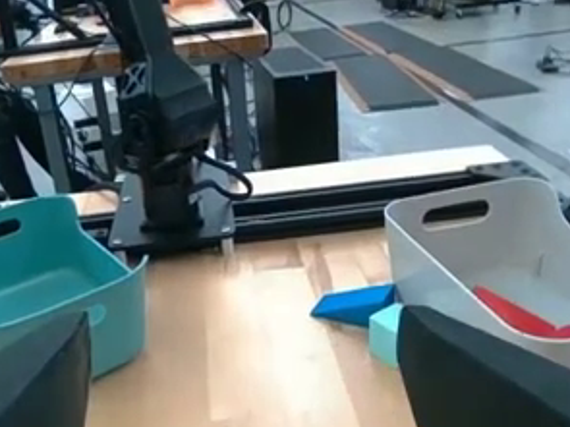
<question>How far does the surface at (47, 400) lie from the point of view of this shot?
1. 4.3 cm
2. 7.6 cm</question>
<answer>2</answer>
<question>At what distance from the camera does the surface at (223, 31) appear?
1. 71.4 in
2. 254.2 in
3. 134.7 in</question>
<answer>1</answer>
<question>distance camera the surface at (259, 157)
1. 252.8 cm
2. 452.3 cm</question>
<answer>1</answer>
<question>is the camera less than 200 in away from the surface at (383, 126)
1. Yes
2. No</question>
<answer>1</answer>
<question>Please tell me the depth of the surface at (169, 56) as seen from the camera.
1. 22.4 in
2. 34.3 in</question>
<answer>1</answer>
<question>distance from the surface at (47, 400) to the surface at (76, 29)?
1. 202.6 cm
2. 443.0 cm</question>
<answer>1</answer>
